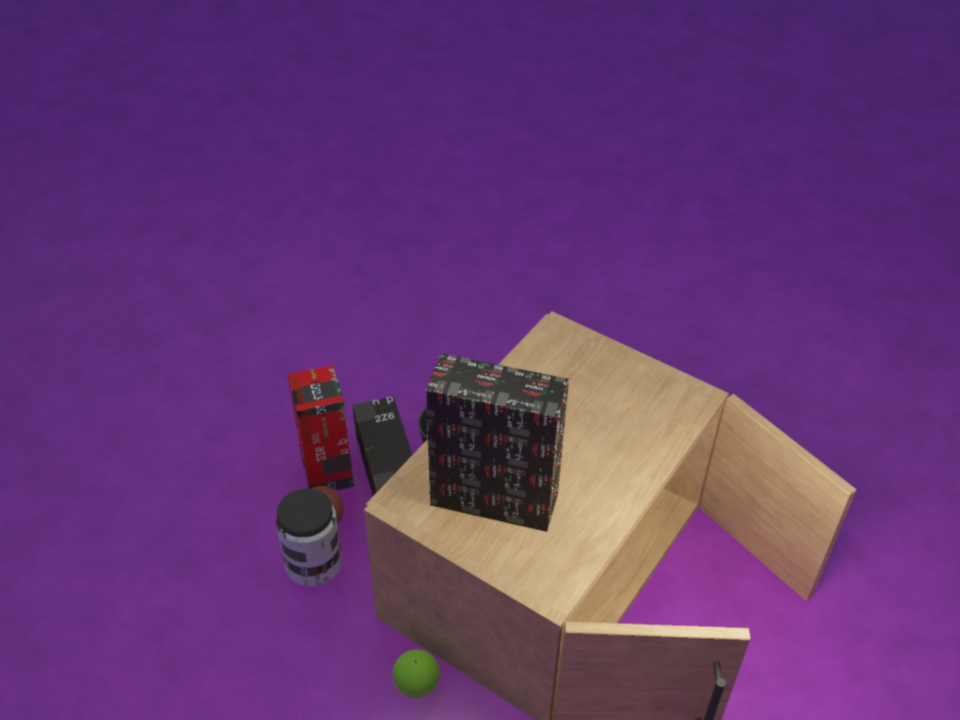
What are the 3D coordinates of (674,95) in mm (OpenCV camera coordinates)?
(438, -596, 2481)

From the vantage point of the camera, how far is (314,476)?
1655 mm

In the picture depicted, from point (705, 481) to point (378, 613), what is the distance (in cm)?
51.7

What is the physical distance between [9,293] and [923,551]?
160.8 centimetres

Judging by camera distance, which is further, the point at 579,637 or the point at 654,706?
the point at 654,706

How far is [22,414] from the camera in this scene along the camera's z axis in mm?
1798

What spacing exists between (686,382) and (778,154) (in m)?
0.994

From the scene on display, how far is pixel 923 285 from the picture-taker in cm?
203.8

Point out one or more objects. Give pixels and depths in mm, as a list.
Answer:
- jar [309,537]: 1493 mm

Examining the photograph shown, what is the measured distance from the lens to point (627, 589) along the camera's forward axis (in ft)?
5.107

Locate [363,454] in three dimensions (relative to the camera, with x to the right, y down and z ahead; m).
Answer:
(-0.180, 0.146, 1.698)

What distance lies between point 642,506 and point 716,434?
0.786 feet

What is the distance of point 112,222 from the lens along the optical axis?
7.045 feet

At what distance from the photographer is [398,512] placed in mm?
1359

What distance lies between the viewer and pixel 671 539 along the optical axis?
1617 millimetres

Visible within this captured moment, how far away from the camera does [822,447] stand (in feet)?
5.787

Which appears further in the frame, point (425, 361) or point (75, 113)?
point (75, 113)

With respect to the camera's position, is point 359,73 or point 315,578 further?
point 359,73
